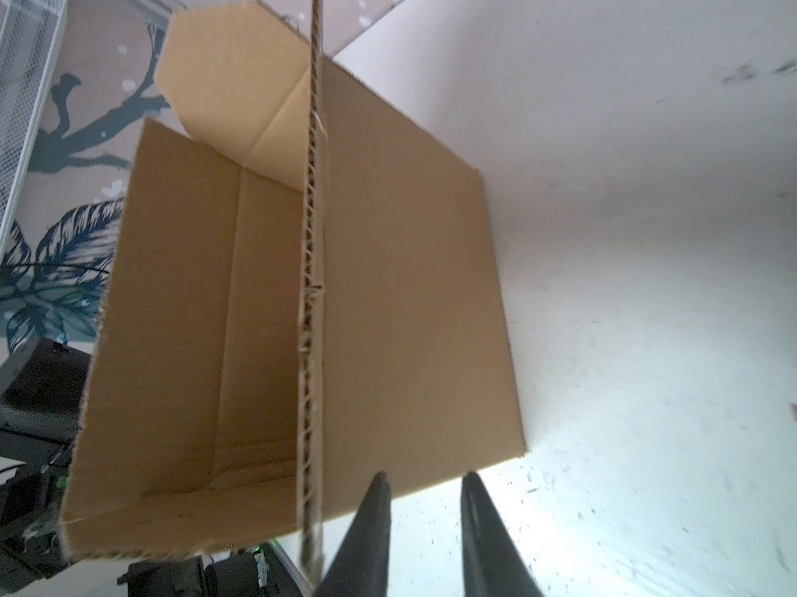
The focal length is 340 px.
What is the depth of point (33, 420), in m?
0.225
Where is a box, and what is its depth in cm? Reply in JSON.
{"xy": [305, 261], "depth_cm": 13.0}
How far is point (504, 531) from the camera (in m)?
0.070
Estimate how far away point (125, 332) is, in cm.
19.5
